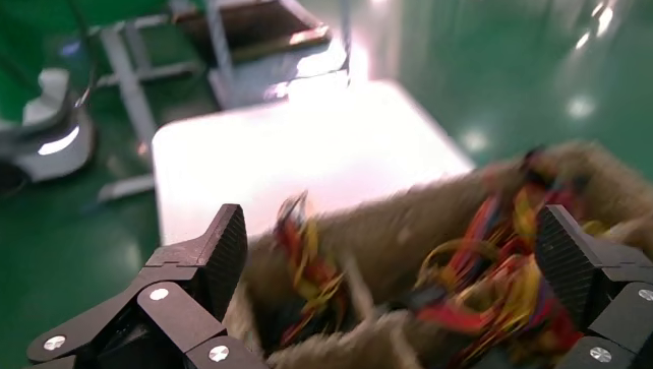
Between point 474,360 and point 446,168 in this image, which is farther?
point 446,168

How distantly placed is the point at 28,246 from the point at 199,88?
3.782 feet

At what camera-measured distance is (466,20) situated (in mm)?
2973

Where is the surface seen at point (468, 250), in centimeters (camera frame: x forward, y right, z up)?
(39.8, 13.1, -6.1)

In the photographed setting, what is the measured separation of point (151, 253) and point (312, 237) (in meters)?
1.444

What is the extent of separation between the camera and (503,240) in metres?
0.413

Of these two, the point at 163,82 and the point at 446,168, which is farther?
the point at 163,82

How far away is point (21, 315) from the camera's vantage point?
1.511 m

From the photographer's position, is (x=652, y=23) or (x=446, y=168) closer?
(x=446, y=168)

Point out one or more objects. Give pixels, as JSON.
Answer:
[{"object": "wires", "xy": [496, 287]}]

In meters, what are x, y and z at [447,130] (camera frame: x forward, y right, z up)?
(2.063, 0.571, 0.254)

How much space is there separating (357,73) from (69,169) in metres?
1.488

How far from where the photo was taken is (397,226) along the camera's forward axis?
0.414 m

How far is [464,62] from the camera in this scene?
2551mm

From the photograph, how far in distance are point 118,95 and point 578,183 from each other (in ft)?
8.418

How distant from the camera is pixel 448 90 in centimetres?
233.4

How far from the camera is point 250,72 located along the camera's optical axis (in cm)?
180.7

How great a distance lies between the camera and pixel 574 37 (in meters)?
2.714
